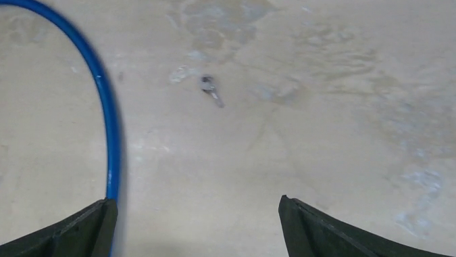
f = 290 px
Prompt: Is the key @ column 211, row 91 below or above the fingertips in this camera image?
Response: above

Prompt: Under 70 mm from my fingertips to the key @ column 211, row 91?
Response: no

